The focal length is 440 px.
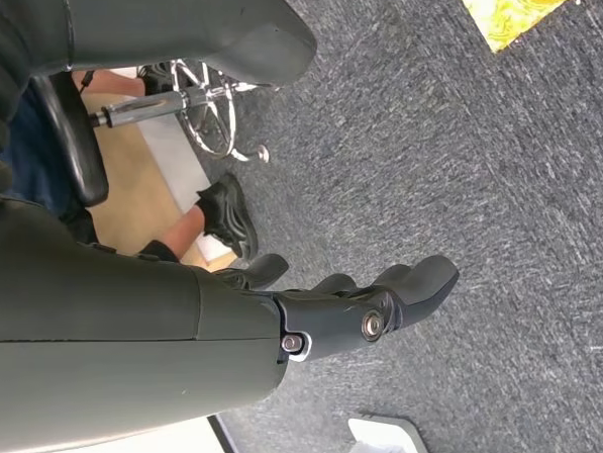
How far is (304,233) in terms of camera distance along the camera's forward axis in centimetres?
143.8

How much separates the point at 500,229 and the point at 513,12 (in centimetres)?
38.7

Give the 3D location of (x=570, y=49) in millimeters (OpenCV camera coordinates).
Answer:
(404, -266, 628)

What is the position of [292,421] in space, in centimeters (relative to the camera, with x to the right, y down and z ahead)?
(-4.4, 100.4, 223.2)

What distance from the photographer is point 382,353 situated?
134.3 cm

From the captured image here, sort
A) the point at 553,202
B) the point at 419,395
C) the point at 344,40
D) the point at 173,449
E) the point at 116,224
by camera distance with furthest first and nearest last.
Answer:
1. the point at 173,449
2. the point at 116,224
3. the point at 419,395
4. the point at 344,40
5. the point at 553,202

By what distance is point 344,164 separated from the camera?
1142 mm

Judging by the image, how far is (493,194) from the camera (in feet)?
2.703

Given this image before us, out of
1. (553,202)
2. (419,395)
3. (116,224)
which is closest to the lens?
(553,202)

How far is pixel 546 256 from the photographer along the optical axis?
0.782m

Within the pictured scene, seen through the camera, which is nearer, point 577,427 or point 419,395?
point 577,427

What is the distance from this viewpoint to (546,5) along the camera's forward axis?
629mm

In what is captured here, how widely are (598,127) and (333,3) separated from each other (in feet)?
1.997

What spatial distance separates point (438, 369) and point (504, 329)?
0.289 meters

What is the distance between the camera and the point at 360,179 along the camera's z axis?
1116mm

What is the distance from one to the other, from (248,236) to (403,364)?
2.581 ft

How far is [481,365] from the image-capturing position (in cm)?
101.8

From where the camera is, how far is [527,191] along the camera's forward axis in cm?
76.4

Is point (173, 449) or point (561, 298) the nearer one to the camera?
point (561, 298)

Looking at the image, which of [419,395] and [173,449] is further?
[173,449]

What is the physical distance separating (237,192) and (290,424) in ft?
4.315

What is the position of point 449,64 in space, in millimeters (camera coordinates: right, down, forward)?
(277, -302, 795)

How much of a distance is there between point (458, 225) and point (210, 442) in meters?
2.665
